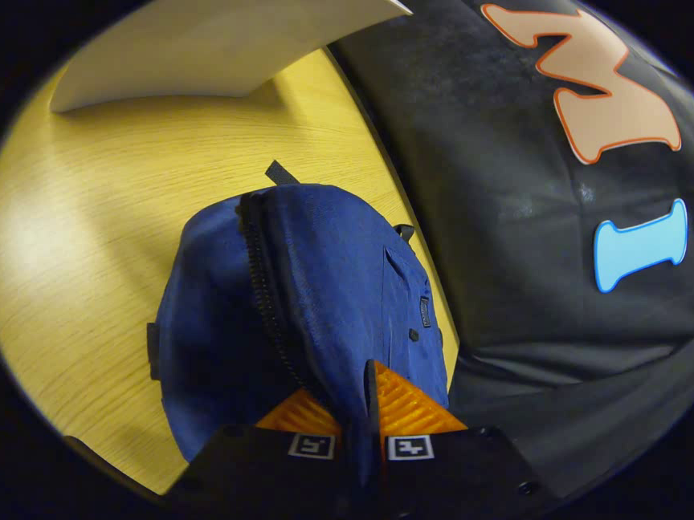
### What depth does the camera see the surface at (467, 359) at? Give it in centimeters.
Looking through the camera, the surface at (467, 359) is about 56.5 centimeters away.

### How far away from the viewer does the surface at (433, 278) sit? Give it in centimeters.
Measured from the camera, the surface at (433, 278) is 51.4 centimeters away.

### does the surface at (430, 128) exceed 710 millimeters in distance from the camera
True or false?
false

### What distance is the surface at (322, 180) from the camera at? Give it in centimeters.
Along the camera's viewing axis, the surface at (322, 180) is 26.8 centimeters out.

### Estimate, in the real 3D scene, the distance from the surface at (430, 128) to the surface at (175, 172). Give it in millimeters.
The surface at (430, 128) and the surface at (175, 172) sit about 408 millimeters from each other.

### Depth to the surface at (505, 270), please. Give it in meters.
The camera sees the surface at (505, 270) at a depth of 0.422 meters.

